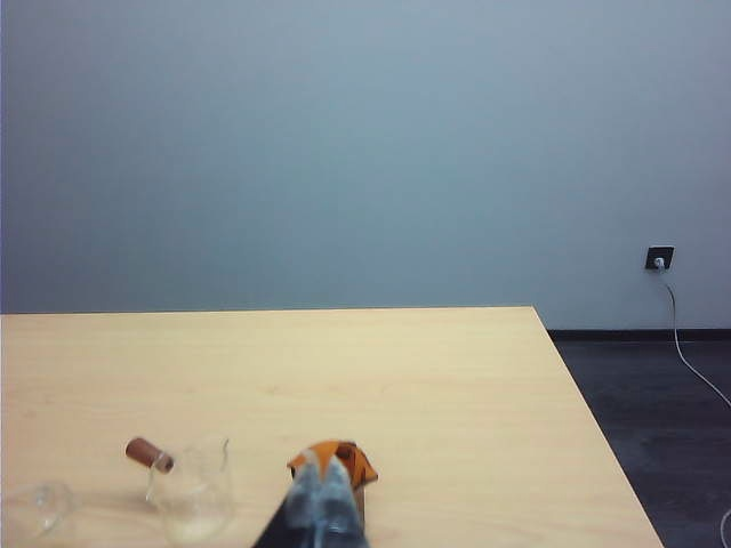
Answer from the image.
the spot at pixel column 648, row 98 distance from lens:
174 centimeters.
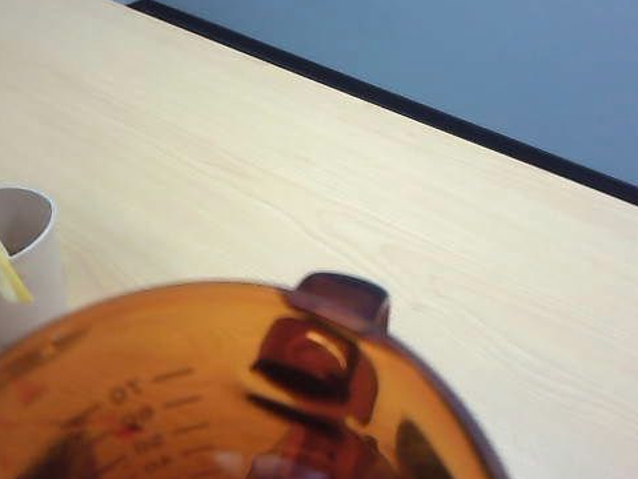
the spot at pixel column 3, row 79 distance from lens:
67 centimeters.
